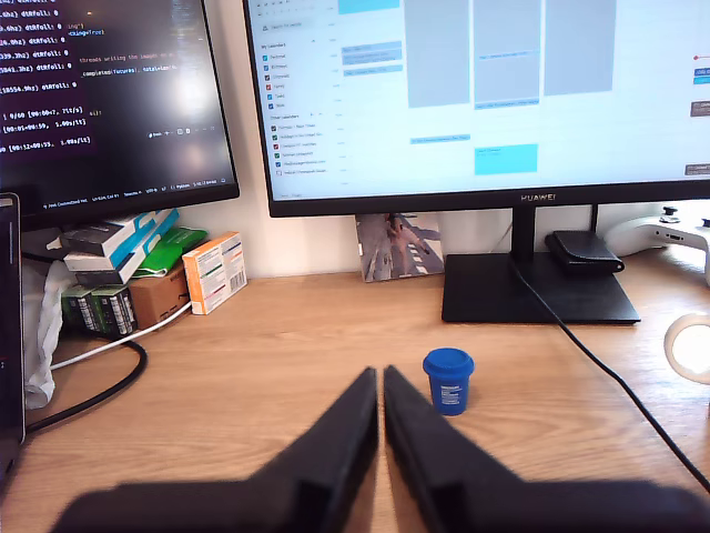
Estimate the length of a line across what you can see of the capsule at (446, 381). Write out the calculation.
True size ≈ 2.8 cm
Edge pixels: (429, 381), (469, 381)
Apparent size = 469 - 429 = 40 px
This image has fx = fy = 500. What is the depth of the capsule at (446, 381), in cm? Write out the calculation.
Distance = focal length × true size / apparent size = 500 × 2.8 / 40 = 35.0 cm
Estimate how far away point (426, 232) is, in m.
0.598
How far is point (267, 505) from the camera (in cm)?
5.5
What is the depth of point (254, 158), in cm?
60.9
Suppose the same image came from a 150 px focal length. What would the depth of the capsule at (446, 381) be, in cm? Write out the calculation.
Distance = focal length × true size / apparent size = 150 × 2.8 / 40 = 10.5 cm
